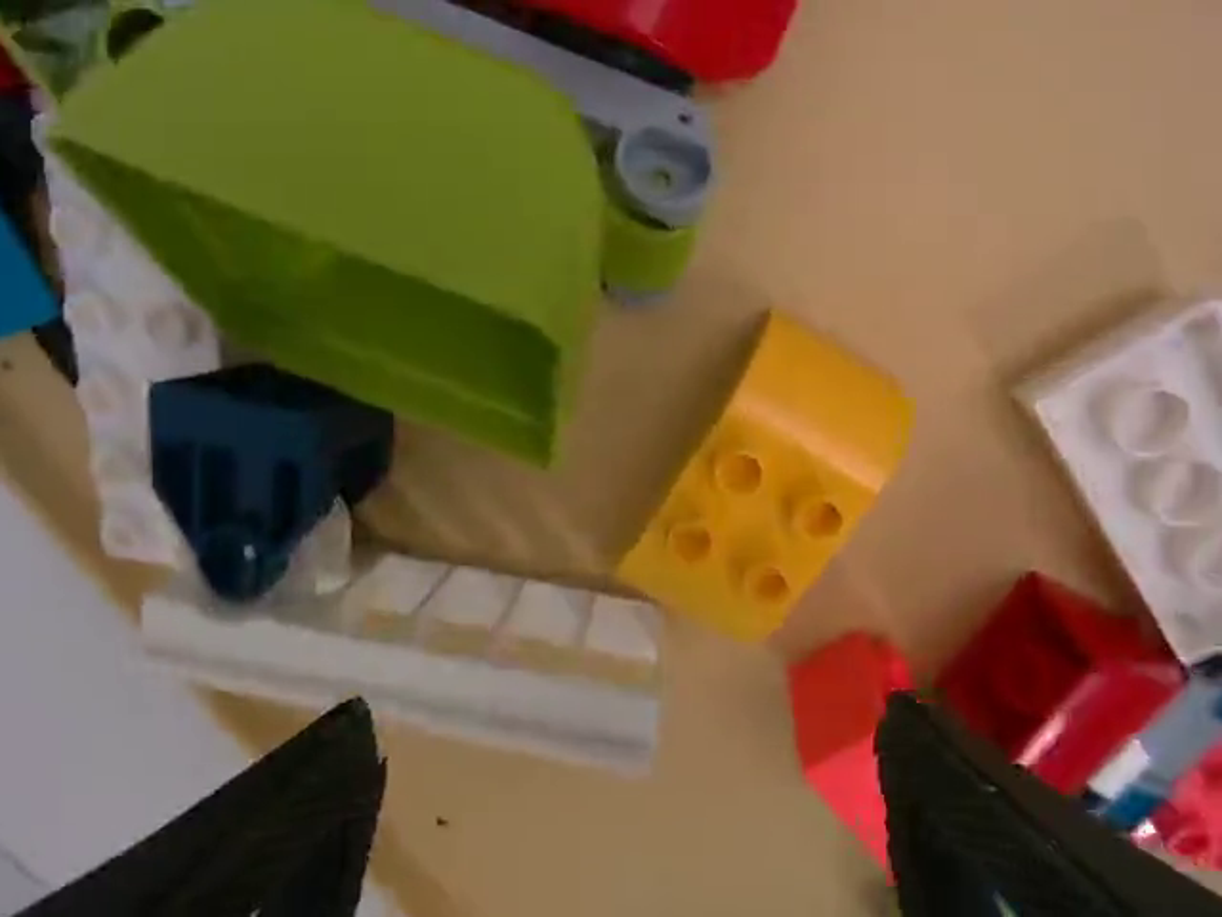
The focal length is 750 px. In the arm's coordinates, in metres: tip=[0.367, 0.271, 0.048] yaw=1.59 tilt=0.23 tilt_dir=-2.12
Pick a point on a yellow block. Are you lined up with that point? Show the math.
Yellow block: at (772, 478)
Where the gripper would land: (680, 565)
Gap right in the image ≈ 0.016 m
Gap up in the image ≈ 0.019 m
Image right, in the arm's axes = (cos(yaw), sin(yaw)) = (cos(1.59), sin(1.59)) = (-0.019, 1.000)
Image up, in the arm's axes = (-sin(yaw), cos(yaw)) = (-1.000, -0.019)
Move = gap right × image right + gap up × image up = 0.016 × (-0.019, 1.000) + 0.019 × (-1.000, -0.019) = (-0.019, 0.016) m
New position = tip + move = (0.367, 0.271) + (-0.019, 0.016) = (0.348, 0.287) m
Length of the move = √((-0.019)² + 0.016²) = 0.025 m
Lined up (within 0.02 m)? 0.025 ≥ 0.02, so no
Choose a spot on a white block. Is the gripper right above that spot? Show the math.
White block: at (413, 660)
Where the gripper would land: (680, 565)
Gap right in the image ≈ -0.044 m
Gap up in the image ≈ -0.011 m
Image right, in the arm's axes = (cos(yaw), sin(yaw)) = (cos(1.59), sin(1.59)) = (-0.019, 1.000)
Image up, in the arm's axes = (-sin(yaw), cos(yaw)) = (-1.000, -0.019)
Move = gap right × image right + gap up × image up = -0.044 × (-0.019, 1.000) + (-0.011) × (-1.000, -0.019) = (0.012, -0.044) m
New position = tip + move = (0.367, 0.271) + (0.012, -0.044) = (0.379, 0.227) m
Length of the move = √(0.012² + (-0.044)²) = 0.046 m
Lined up (within 0.02 m)? 0.046 ≥ 0.02, so no
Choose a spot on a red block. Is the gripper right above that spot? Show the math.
Red block: at (841, 719)
Where the gripper would land: (680, 565)
Gap right in the image ≈ 0.032 m
Gap up in the image ≈ -0.032 m
Image right, in the arm's axes = (cos(yaw), sin(yaw)) = (cos(1.59), sin(1.59)) = (-0.019, 1.000)
Image up, in the arm's axes = (-sin(yaw), cos(yaw)) = (-1.000, -0.019)
Move = gap right × image right + gap up × image up = 0.032 × (-0.019, 1.000) + (-0.032) × (-1.000, -0.019) = (0.031, 0.033) m
New position = tip + move = (0.367, 0.271) + (0.031, 0.033) = (0.398, 0.304) m
Length of the move = √(0.031² + 0.033²) = 0.045 m
Lined up (within 0.02 m)? 0.045 ≥ 0.02, so no
